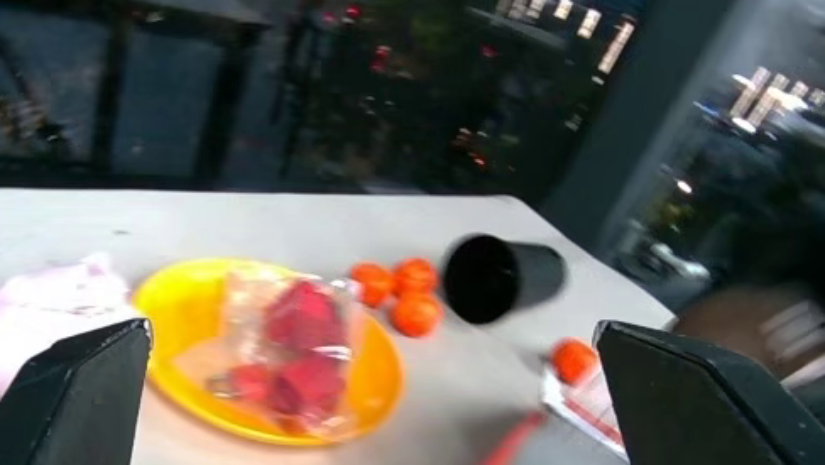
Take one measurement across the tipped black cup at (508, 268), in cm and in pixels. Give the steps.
Actual size ≈ 11.3 cm
Edge pixels: (444, 294), (556, 250)
Apparent size = √((556 - 444)² + (294 - 250)²) = 120 px
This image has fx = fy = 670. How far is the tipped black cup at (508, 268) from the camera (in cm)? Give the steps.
Depth = focal length × actual size / apparent size = 670 × 11.3 / 120 = 63.1 cm
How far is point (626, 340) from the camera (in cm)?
9.8
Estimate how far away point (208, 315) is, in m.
0.473
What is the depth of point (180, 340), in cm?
44.2
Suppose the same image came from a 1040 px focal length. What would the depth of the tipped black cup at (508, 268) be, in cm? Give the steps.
Depth = focal length × actual size / apparent size = 1040 × 11.3 / 120 = 97.9 cm
